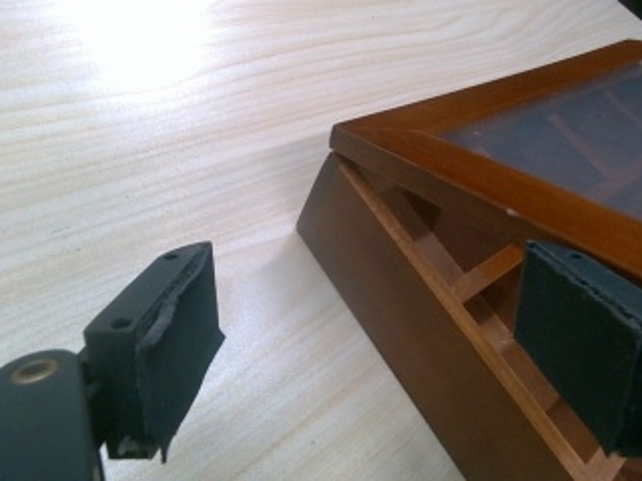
(1) Which is nearer to us in this shot, pixel (113, 255) or pixel (554, 321)?
Solution: Pixel (554, 321)
(2) For this image, determine the depth of pixel (237, 281). Give it in centimeters.
Solution: 17.9 cm
(3) What's the z-distance of pixel (378, 325) from the camera? Give it in centimeters.
Solution: 17.6 cm
(4) What's the z-distance of pixel (125, 117) from the camera? Give it in centimeters.
Solution: 20.4 cm
(5) Please report the distance between the lens and pixel (632, 263). Give it in centimeters.
Solution: 8.8 cm
(6) What depth would a depth sensor at the camera report for pixel (586, 293)? Give it in centimeters.
Solution: 7.2 cm
